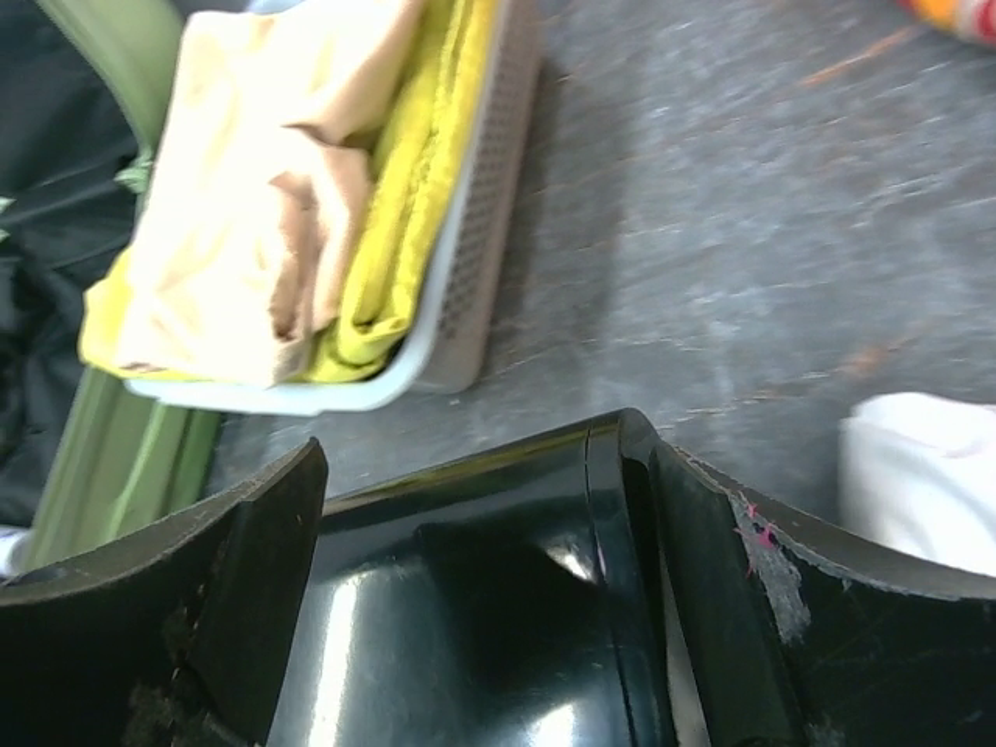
How far ahead of the fingertips is the white basket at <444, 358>, measured along the gripper's pointing direction?
137 mm
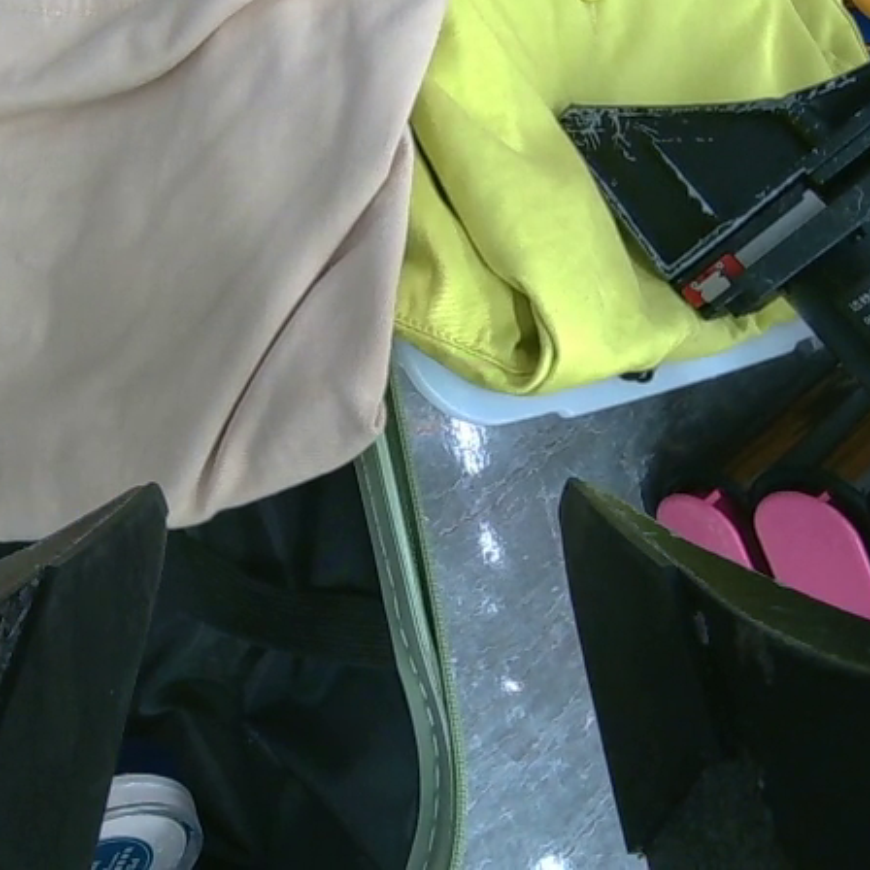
How far ahead of the fingertips is the cloth at <72, 189>, measured along the gripper's pointing direction?
120 mm
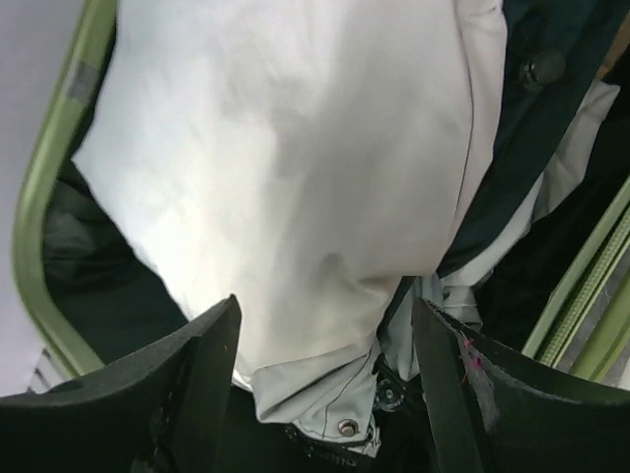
How far ahead of the fingertips is the white garment at <286, 155>, measured along the gripper's pointing direction?
71 mm
